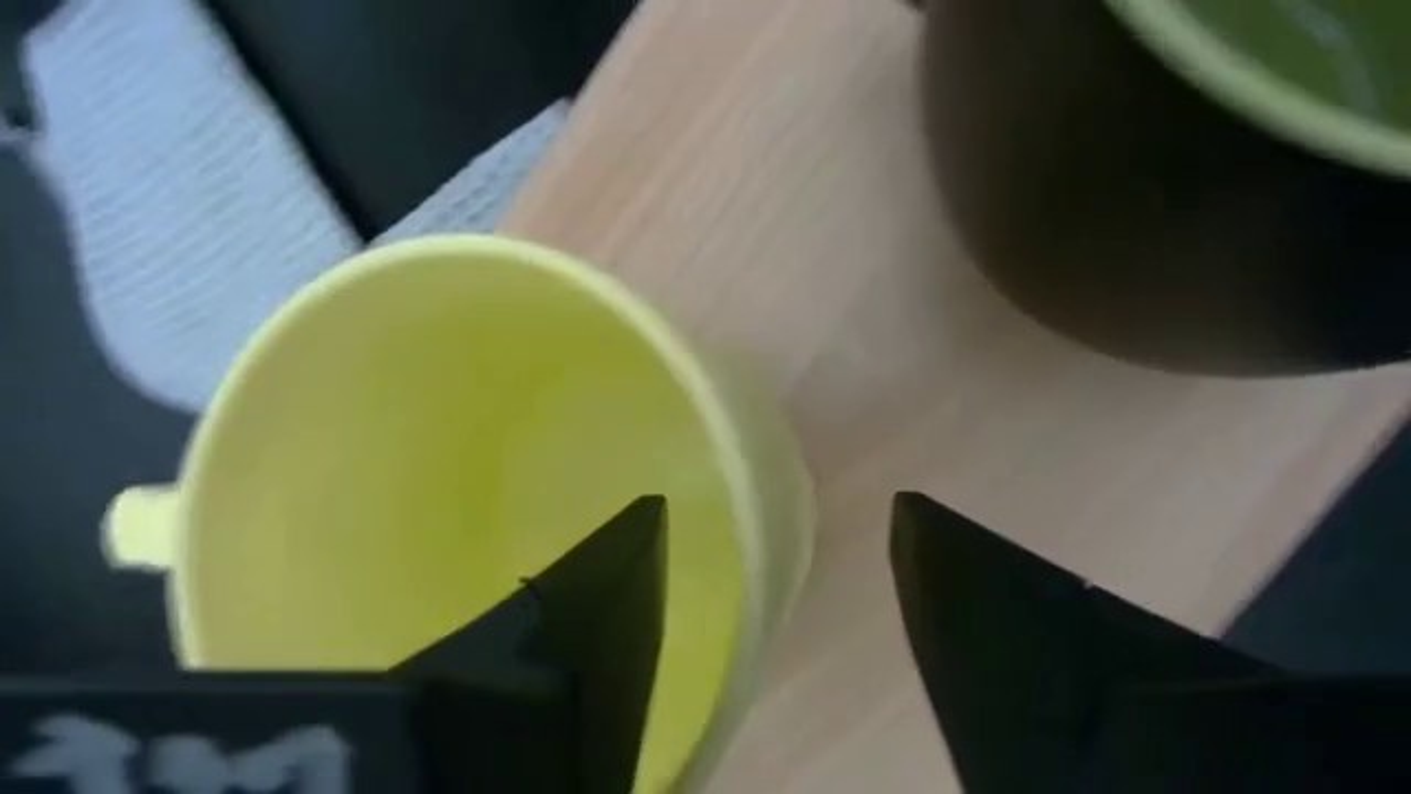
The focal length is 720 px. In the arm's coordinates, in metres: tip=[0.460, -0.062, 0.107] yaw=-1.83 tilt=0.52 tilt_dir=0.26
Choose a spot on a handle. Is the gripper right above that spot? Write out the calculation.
Handle: pixel (139, 521)
Where the gripper would land: (826, 498)
Offset right in the image ≈ -0.100 m
Offset up in the image ≈ -0.001 m
Image right, in the arm's axes = (cos(yaw), sin(yaw)) = (cos(-1.83), sin(-1.83)) = (-0.256, -0.967)
Image up, in the arm's axes = (-sin(yaw), cos(yaw)) = (0.967, -0.256)
Move = offset right * image right + offset up * image up = -0.100 * (-0.256, -0.967) + (-0.001) * (0.967, -0.256) = (0.025, 0.097) m
Goal = tip + move = (0.460, -0.062) + (0.025, 0.097) = (0.485, 0.035) m
Length of the move = sqrt(0.025^2 + 0.097^2) = 0.100 m
Lined up (within 0.02 m)? 0.100 >= 0.02, so no
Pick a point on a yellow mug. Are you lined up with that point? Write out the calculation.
Yellow mug: pixel (464, 398)
Where the gripper would land: (826, 498)
Offset right in the image ≈ -0.066 m
Offset up in the image ≈ 0.021 m
Image right, in the arm's axes = (cos(yaw), sin(yaw)) = (cos(-1.83), sin(-1.83)) = (-0.256, -0.967)
Image up, in the arm's axes = (-sin(yaw), cos(yaw)) = (0.967, -0.256)
Move = offset right * image right + offset up * image up = -0.066 * (-0.256, -0.967) + 0.021 * (0.967, -0.256) = (0.037, 0.058) m
Goal = tip + move = (0.460, -0.062) + (0.037, 0.058) = (0.497, -0.004) m
Length of the move = sqrt(0.037^2 + 0.058^2) = 0.069 m
Lined up (within 0.02 m)? 0.069 >= 0.02, so no
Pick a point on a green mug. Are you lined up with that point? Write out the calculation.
Green mug: pixel (1173, 133)
Where the gripper would land: (826, 498)
Offset right in the image ≈ 0.044 m
Offset up in the image ≈ 0.040 m
Image right, in the arm's axes = (cos(yaw), sin(yaw)) = (cos(-1.83), sin(-1.83)) = (-0.256, -0.967)
Image up, in the arm's axes = (-sin(yaw), cos(yaw)) = (0.967, -0.256)
Move = offset right * image right + offset up * image up = 0.044 * (-0.256, -0.967) + 0.040 * (0.967, -0.256) = (0.027, -0.053) m
Goal = tip + move = (0.460, -0.062) + (0.027, -0.053) = (0.487, -0.115) m
Length of the move = sqrt(0.027^2 + (-0.053)^2) = 0.059 m
Lined up (within 0.02 m)? 0.059 >= 0.02, so no
